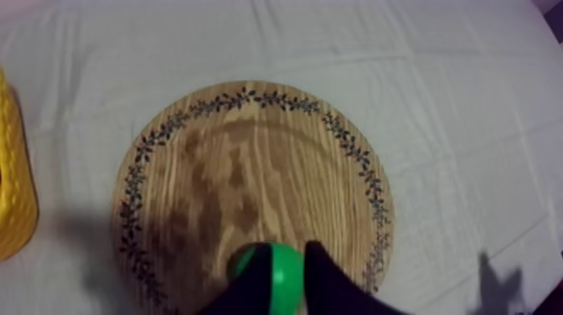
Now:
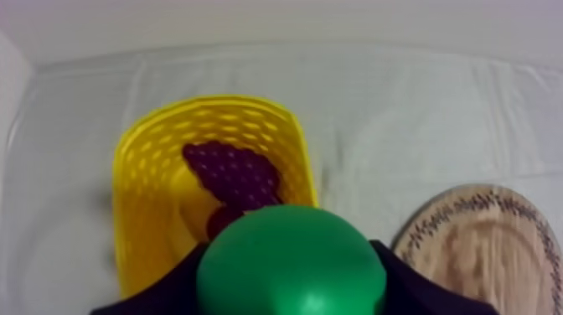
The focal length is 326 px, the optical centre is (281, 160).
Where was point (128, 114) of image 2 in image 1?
out of view
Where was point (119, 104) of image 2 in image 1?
out of view
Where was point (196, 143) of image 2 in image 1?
out of view
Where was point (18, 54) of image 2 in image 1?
out of view
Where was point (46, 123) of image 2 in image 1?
out of view
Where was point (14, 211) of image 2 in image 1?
out of view
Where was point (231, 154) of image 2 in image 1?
out of view
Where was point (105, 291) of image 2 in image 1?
out of view
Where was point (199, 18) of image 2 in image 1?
out of view
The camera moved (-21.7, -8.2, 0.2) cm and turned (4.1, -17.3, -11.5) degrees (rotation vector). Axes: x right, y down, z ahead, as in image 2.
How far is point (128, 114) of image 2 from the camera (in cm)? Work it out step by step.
In image 1: out of view, so can't triangulate
Depth by eye ≈ 44.3 cm
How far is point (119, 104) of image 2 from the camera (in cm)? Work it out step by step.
In image 1: out of view, so can't triangulate
Depth by eye ≈ 44.8 cm
